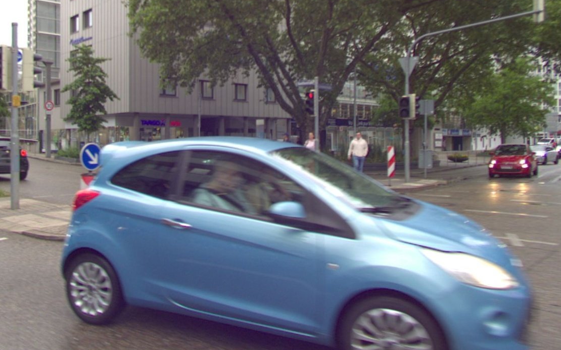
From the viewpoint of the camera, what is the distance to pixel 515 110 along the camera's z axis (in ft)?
183

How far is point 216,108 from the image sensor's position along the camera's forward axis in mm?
43000

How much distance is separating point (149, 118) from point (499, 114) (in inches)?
1453

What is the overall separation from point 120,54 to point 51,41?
20500 millimetres

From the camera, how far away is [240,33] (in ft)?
97.4

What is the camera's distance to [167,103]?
3924cm

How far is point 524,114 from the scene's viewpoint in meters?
55.1

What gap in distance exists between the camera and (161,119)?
4234 centimetres

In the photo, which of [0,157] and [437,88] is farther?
[437,88]

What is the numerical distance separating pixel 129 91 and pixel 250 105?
1272cm

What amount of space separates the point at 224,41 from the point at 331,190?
1041 inches

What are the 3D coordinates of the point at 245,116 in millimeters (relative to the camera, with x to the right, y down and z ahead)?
(-3261, -5193, 45773)

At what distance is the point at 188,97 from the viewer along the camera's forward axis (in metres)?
40.8

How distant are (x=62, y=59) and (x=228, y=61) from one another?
21.8 m

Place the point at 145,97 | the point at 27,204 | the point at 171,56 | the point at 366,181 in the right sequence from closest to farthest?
the point at 366,181 < the point at 27,204 < the point at 171,56 < the point at 145,97

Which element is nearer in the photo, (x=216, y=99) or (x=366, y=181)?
(x=366, y=181)

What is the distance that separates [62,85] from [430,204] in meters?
46.6

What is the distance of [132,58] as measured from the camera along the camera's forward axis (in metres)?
36.7

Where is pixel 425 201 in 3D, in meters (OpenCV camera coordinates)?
(1.04, 0.18, 3.93)

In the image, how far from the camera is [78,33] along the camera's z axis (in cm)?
4200

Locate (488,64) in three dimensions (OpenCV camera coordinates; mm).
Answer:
(13254, -7054, 34707)

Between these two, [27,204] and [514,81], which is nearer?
[27,204]

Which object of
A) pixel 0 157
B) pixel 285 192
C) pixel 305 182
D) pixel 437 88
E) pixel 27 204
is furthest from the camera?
pixel 437 88
